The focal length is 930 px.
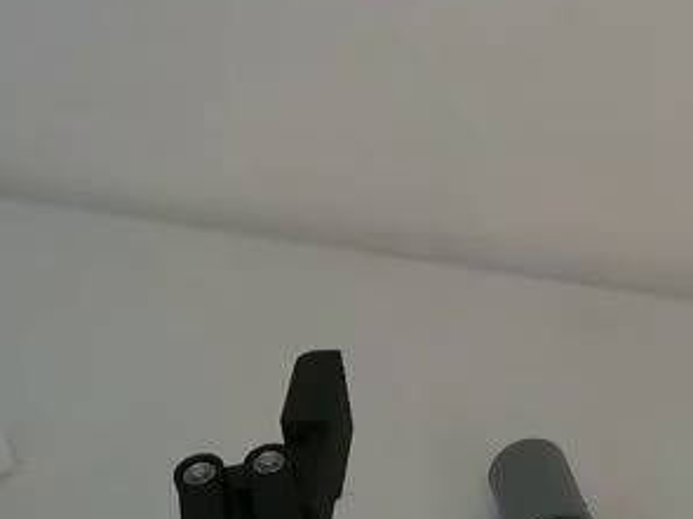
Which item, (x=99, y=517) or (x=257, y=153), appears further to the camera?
(x=257, y=153)

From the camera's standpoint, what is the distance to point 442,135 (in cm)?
45.1

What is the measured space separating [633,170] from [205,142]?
0.22 m

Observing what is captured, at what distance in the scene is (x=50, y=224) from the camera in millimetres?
519

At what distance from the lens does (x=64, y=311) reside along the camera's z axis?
459 millimetres

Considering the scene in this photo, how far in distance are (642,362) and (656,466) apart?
6.4 centimetres

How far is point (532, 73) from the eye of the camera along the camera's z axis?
0.42 meters

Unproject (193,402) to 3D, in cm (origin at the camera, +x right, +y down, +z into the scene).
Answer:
(-6.2, 6.0, 40.4)

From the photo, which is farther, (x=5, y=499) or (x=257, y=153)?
(x=257, y=153)

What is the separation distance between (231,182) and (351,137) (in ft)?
0.25

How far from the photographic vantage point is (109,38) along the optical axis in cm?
48.8

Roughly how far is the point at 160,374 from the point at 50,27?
19.6 centimetres

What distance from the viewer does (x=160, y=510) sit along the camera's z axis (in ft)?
1.15

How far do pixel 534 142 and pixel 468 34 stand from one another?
6.0 cm

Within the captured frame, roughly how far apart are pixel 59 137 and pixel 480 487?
31.1cm

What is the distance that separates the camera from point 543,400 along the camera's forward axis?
388 millimetres

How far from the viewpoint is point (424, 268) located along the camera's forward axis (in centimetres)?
47.2

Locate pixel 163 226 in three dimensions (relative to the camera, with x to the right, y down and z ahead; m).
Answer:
(-0.094, -0.017, 0.512)

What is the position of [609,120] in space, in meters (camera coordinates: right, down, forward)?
(0.121, -0.064, 0.415)

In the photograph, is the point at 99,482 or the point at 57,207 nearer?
the point at 99,482

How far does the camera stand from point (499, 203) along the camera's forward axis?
0.46 m
